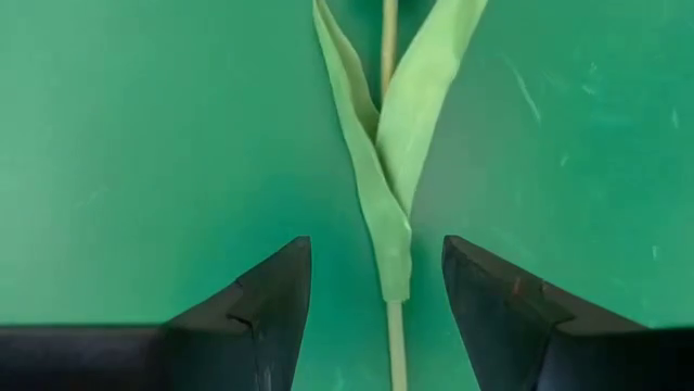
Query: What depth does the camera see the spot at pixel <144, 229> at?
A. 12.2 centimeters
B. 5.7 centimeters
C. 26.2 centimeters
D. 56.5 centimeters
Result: A
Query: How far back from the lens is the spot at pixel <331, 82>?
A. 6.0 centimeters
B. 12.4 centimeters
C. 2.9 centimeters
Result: B
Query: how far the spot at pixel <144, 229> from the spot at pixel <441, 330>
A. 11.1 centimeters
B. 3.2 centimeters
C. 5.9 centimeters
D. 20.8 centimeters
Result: A
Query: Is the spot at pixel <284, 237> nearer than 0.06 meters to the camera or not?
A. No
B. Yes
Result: A
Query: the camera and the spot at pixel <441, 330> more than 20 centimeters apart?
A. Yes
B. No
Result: B
